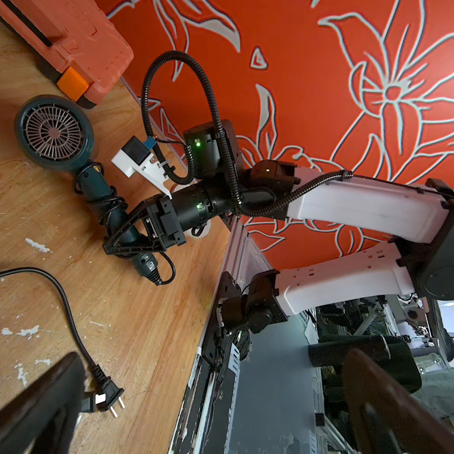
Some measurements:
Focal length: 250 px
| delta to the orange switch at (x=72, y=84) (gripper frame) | 21.7 cm to the left, 8.6 cm up, 38.1 cm forward. |
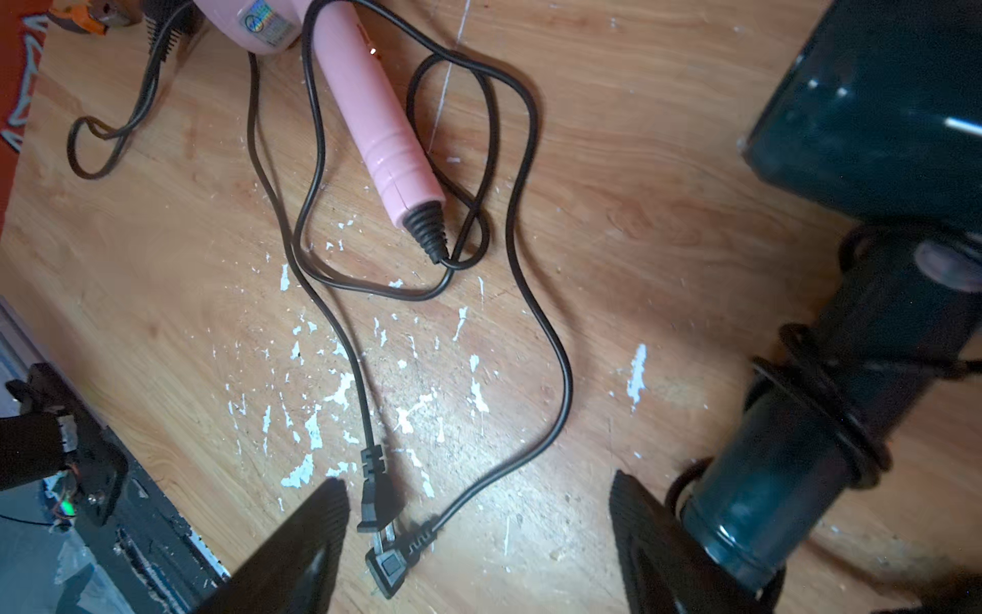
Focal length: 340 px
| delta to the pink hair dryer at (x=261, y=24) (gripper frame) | 14.8 cm to the left, 13.9 cm up, 21.7 cm forward. |
